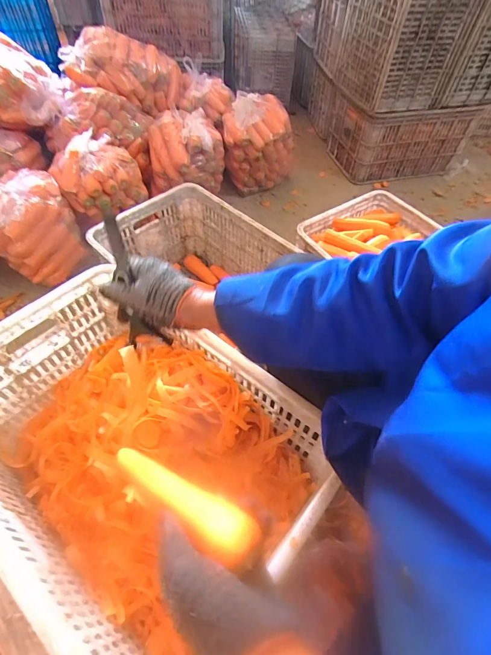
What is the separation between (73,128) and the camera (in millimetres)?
1167

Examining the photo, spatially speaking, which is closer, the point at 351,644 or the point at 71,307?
the point at 351,644

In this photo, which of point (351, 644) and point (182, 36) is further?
point (182, 36)

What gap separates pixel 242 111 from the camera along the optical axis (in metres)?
1.23

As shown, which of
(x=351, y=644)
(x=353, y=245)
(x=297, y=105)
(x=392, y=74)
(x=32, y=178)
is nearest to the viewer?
(x=351, y=644)

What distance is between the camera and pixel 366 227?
923 mm

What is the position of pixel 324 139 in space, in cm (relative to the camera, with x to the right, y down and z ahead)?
(42.3, -101.0, 185.6)

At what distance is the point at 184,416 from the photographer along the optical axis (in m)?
0.59

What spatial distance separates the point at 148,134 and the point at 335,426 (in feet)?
4.06

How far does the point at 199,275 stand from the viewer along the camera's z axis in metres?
1.10

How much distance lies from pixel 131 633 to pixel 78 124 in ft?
4.54

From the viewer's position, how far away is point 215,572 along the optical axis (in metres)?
0.26

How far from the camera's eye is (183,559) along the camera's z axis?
0.855ft

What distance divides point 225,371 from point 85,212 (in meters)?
0.77

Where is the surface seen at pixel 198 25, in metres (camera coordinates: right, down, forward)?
(-0.227, -1.448, 1.656)

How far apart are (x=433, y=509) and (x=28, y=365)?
2.433 ft

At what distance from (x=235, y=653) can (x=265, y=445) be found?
1.303 feet

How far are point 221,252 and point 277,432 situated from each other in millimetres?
623

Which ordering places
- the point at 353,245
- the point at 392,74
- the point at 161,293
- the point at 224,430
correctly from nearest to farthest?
the point at 161,293 < the point at 224,430 < the point at 353,245 < the point at 392,74

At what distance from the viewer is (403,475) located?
0.27 m

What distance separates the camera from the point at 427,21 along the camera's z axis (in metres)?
1.09

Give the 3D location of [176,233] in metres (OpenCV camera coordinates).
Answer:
(-0.217, -0.295, 1.084)
